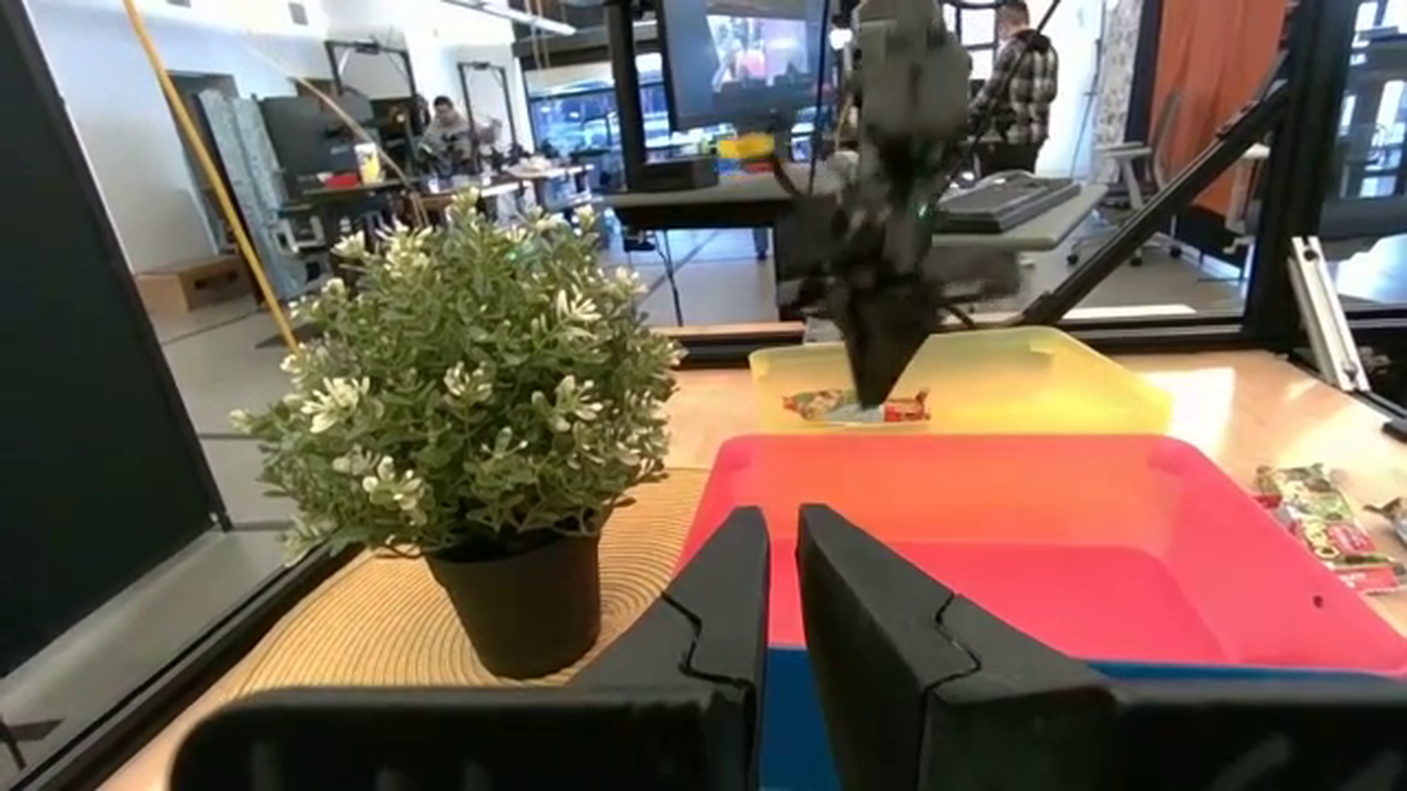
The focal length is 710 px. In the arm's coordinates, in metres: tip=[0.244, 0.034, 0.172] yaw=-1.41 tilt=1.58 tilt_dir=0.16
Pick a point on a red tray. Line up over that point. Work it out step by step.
Red tray: at (1091, 535)
Spot straight below the gripper: below the image
Gap right in the image: about 0.187 m
Gap up in the image: about 0.250 m
Image right, in the arm's axes = (cos(yaw), sin(yaw)) = (cos(-1.41), sin(-1.41)) = (0.160, -0.987)
Image up, in the arm's axes = (-sin(yaw), cos(yaw)) = (0.987, 0.160)
Move = gap right * image right + gap up * image up = 0.187 * (0.160, -0.987) + 0.250 * (0.987, 0.160) = (0.277, -0.145) m
Goal = tip + move = (0.244, 0.034) + (0.277, -0.145) = (0.521, -0.111) m
Distance to move = sqrt(0.277^2 + (-0.145)^2) = 0.313 m
Lined up to begin with (within 0.02 m)? 0.313 >= 0.02, so no
